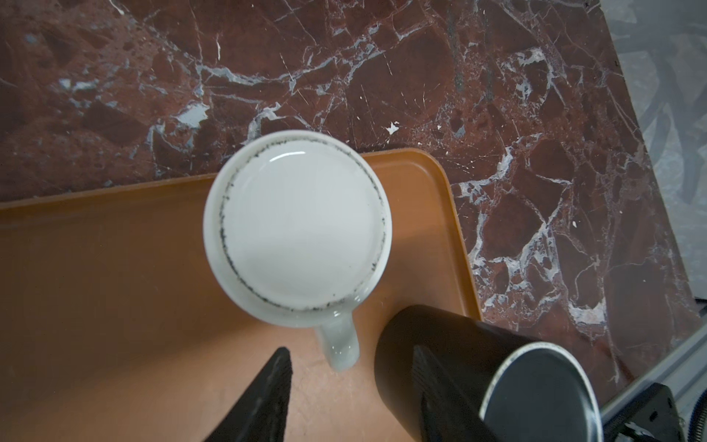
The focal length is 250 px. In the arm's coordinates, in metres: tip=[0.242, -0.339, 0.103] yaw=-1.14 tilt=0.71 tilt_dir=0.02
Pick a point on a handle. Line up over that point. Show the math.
Handle: pixel (337, 336)
Going straight down, the gripper lands at: (333, 346)
Offset right in the picture ≈ 0.002 m
Offset up in the picture ≈ 0.004 m
Picture right, in the arm's axes = (cos(yaw), sin(yaw)) = (cos(-1.14), sin(-1.14)) = (0.418, -0.909)
Picture up, in the arm's axes = (-sin(yaw), cos(yaw)) = (0.909, 0.418)
Move = offset right × picture right + offset up × picture up = 0.002 × (0.418, -0.909) + 0.004 × (0.909, 0.418) = (0.004, 0.000) m
Goal = tip + move = (0.242, -0.339) + (0.004, 0.000) = (0.246, -0.339) m
Distance to move = √(0.004² + 0.000²) = 0.004 m
Lined up before moving (within 0.02 m)? 0.004 < 0.02, so yes
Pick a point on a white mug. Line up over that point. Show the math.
White mug: pixel (298, 223)
Going straight down, the gripper lands at: (333, 346)
Offset right in the picture ≈ -0.020 m
Offset up in the picture ≈ 0.051 m
Picture right, in the arm's axes = (cos(yaw), sin(yaw)) = (cos(-1.14), sin(-1.14)) = (0.418, -0.909)
Picture up, in the arm's axes = (-sin(yaw), cos(yaw)) = (0.909, 0.418)
Move = offset right × picture right + offset up × picture up = -0.020 × (0.418, -0.909) + 0.051 × (0.909, 0.418) = (0.038, 0.039) m
Goal = tip + move = (0.242, -0.339) + (0.038, 0.039) = (0.280, -0.300) m
Distance to move = √(0.038² + 0.039²) = 0.054 m
Lined up before moving (within 0.02 m)? 0.054 ≥ 0.02, so no
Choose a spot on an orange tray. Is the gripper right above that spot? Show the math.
Orange tray: pixel (133, 352)
Going straight down, the gripper lands at: (333, 346)
Offset right in the picture ≈ -0.102 m
Offset up in the picture ≈ -0.011 m
Picture right, in the arm's axes = (cos(yaw), sin(yaw)) = (cos(-1.14), sin(-1.14)) = (0.418, -0.909)
Picture up, in the arm's axes = (-sin(yaw), cos(yaw)) = (0.909, 0.418)
Move = offset right × picture right + offset up × picture up = -0.102 × (0.418, -0.909) + (-0.011) × (0.909, 0.418) = (-0.053, 0.088) m
Goal = tip + move = (0.242, -0.339) + (-0.053, 0.088) = (0.189, -0.251) m
Distance to move = √((-0.053)² + 0.088²) = 0.103 m
Lined up (within 0.02 m)? 0.103 ≥ 0.02, so no
